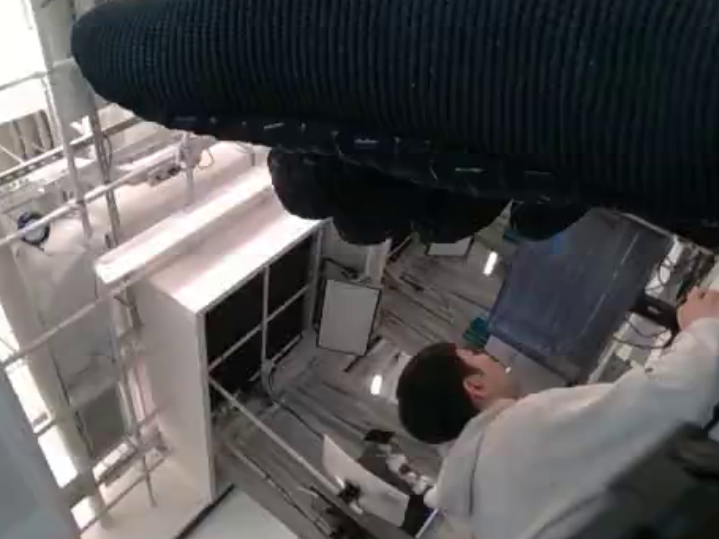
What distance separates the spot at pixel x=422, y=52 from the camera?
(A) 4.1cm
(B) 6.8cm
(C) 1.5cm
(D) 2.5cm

(B) 6.8cm

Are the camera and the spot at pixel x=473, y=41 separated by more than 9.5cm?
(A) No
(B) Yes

(A) No

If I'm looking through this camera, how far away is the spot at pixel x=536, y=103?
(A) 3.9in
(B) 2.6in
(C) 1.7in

(B) 2.6in

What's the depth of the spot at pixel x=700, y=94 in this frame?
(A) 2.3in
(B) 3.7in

(A) 2.3in

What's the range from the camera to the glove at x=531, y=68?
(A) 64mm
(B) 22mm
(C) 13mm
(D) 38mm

(A) 64mm

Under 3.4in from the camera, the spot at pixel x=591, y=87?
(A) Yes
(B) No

(A) Yes

